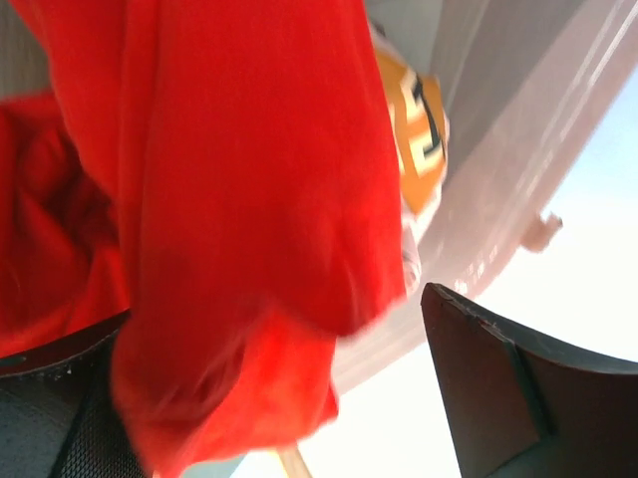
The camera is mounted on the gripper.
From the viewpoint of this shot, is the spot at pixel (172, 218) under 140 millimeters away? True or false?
True
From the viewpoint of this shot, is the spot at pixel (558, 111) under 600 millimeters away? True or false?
True
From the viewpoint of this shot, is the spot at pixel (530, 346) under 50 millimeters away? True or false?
False
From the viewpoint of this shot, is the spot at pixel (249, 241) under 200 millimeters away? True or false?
True
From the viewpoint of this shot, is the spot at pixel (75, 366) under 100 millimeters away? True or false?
True
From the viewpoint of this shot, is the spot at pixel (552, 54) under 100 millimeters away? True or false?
False
